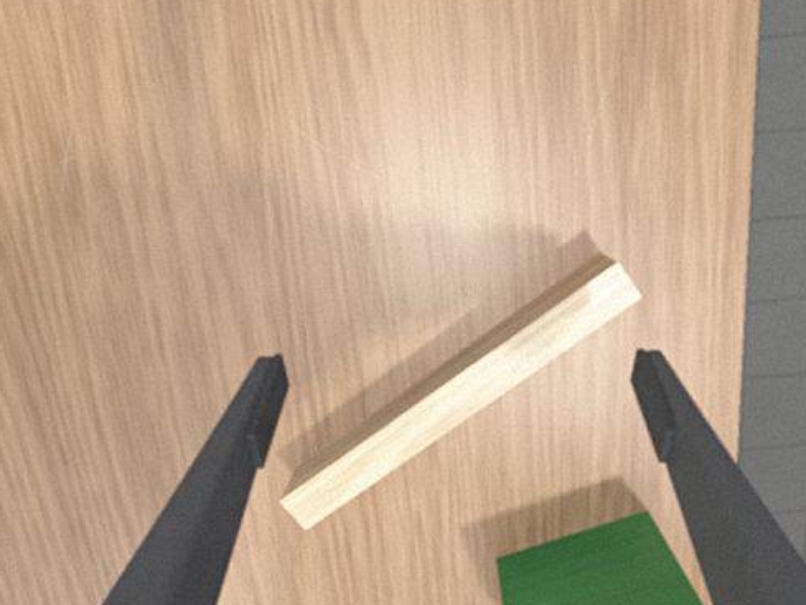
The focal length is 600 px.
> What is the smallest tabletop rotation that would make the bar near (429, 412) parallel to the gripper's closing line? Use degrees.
36°
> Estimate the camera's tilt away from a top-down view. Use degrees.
14°
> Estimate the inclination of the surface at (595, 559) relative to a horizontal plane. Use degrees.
90°
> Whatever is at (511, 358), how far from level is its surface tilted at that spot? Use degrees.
0°
